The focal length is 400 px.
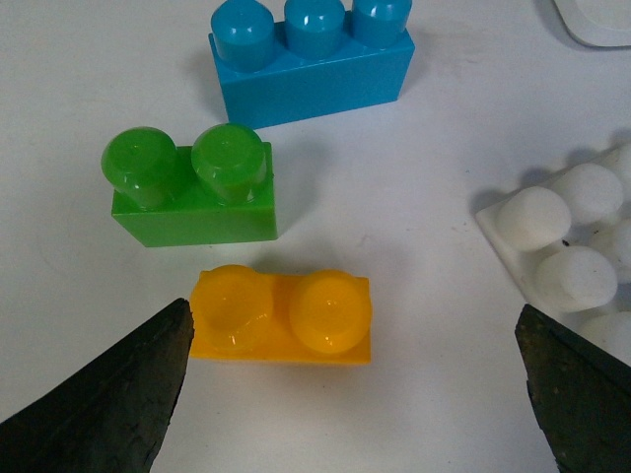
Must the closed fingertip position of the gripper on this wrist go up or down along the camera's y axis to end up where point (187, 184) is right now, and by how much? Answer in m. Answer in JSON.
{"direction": "up", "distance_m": 0.041}

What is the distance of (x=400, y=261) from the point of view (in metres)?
0.190

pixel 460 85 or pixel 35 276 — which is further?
pixel 460 85

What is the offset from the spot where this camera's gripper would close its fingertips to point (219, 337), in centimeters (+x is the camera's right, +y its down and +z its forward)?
(-3.9, 1.0, 1.7)

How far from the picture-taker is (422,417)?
6.54 inches

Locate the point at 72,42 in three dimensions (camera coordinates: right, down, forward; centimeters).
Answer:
(-14.2, -11.7, 22.8)

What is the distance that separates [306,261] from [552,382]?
0.385ft

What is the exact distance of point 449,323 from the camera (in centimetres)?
18.1

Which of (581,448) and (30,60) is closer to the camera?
(581,448)

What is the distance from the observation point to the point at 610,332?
0.160 meters

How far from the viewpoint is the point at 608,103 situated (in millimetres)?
233

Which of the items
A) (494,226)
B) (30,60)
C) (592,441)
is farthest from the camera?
(30,60)

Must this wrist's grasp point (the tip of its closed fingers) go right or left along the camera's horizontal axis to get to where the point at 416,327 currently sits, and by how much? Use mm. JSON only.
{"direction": "right", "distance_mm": 36}

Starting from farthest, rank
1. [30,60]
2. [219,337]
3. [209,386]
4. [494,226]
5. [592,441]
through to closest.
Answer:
[30,60] → [494,226] → [209,386] → [219,337] → [592,441]

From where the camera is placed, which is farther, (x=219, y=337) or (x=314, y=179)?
(x=314, y=179)

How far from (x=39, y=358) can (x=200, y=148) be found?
11.6 centimetres

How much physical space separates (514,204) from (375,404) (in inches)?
4.33

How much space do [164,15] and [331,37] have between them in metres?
0.130

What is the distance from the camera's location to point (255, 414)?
0.162 metres

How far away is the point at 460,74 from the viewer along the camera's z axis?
0.234m

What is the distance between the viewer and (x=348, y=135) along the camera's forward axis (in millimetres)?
213

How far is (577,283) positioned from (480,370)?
0.055 m

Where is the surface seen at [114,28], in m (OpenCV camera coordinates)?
(-0.120, -0.128, 0.233)

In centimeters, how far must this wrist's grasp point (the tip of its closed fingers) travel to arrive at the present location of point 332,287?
2.4

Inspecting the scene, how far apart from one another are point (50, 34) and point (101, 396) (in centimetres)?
25.1

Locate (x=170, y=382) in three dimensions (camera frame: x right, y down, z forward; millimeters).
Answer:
(-32, 32, 88)

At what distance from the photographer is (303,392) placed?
166 millimetres
